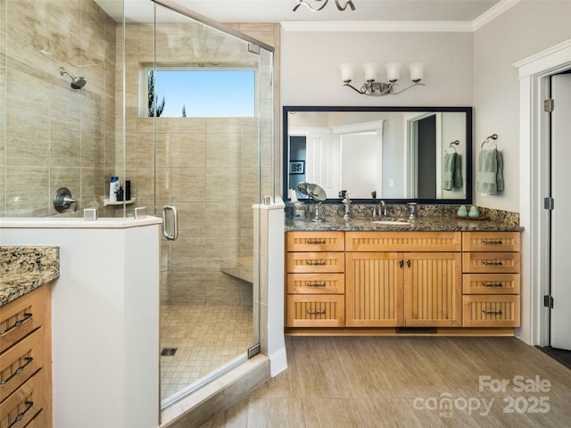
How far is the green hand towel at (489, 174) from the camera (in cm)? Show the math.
Edges: (489, 148), (490, 195)
True span ≈ 38.1 cm
Span in pixels = √((490 − 489)² + (195 − 148)²) = 47 px
Focal length ≈ 400 px
Depth = focal length × true span / span in pixels = 400 × 38.1 / 47 = 324.3 cm
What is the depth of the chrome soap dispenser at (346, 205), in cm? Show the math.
Edges: (344, 190), (348, 220)
True span ≈ 27.2 cm
Span in pixels = √((348 − 344)² + (220 − 190)²) = 30 px
Depth = focal length × true span / span in pixels = 400 × 27.2 / 30 = 362.7 cm
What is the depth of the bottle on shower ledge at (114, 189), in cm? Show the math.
Edges: (115, 175), (113, 202)
True span ≈ 11.4 cm
Span in pixels = √((115 − 113)² + (202 − 175)²) = 27 px
Depth = focal length × true span / span in pixels = 400 × 11.4 / 27 = 168.9 cm
